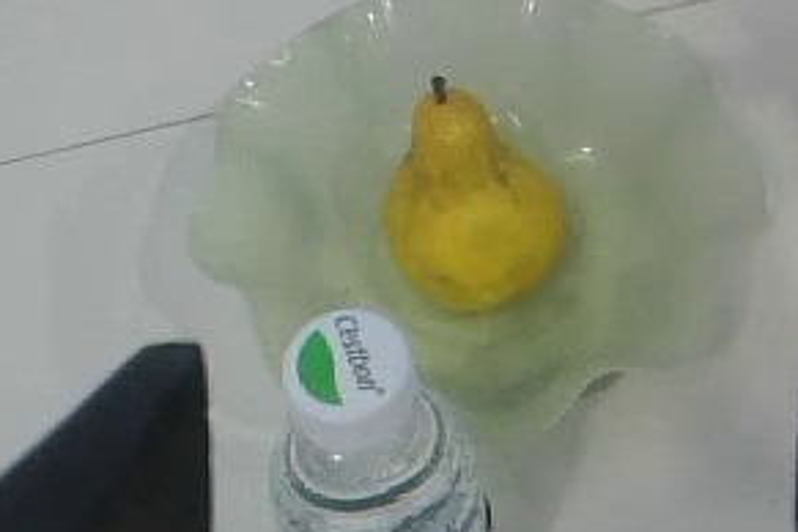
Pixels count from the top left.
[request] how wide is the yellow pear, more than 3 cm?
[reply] yep
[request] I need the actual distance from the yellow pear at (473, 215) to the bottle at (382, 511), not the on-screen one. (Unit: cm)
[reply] 16.6
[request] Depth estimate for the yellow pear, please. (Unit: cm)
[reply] 49.8
